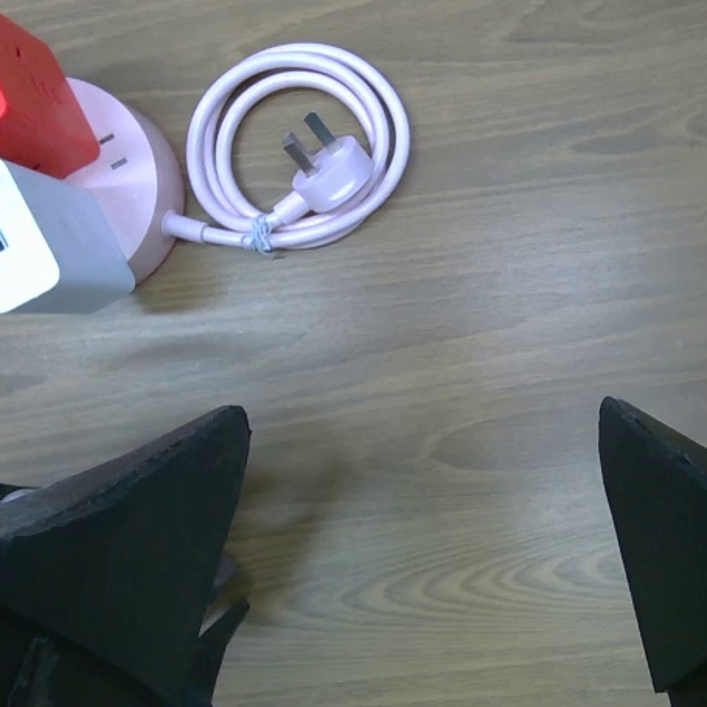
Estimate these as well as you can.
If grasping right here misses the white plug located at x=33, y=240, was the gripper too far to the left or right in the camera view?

Right

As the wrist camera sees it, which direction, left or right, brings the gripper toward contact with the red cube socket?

Left

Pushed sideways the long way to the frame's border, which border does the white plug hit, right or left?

Right

